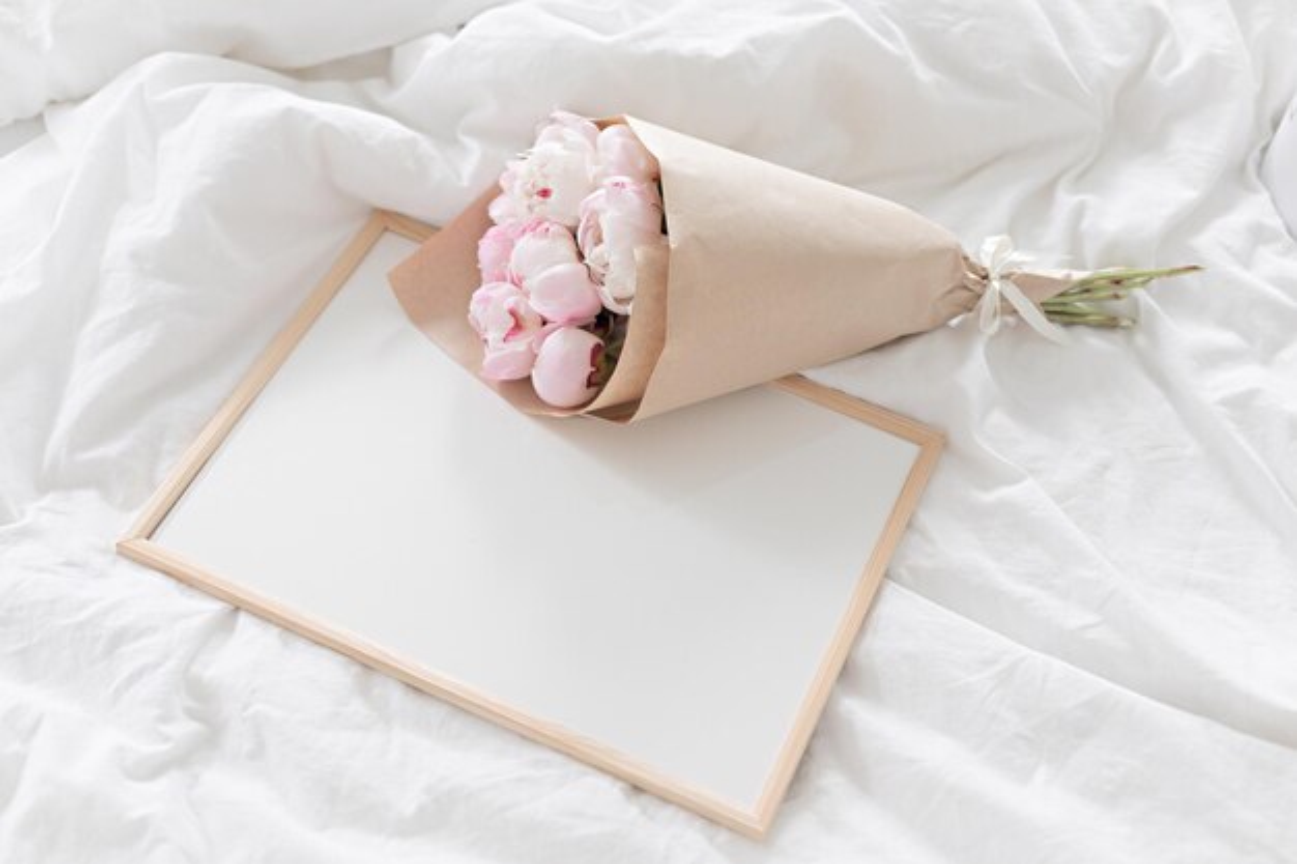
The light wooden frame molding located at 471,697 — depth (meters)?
It's about 1.32 meters away.

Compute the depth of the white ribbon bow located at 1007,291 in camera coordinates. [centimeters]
I'd estimate 142 centimeters.

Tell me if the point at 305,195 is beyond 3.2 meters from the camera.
No

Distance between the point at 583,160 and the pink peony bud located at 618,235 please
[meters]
roughly 0.07 meters

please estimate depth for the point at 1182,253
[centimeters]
It's about 147 centimeters away.

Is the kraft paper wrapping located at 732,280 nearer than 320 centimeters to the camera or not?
Yes

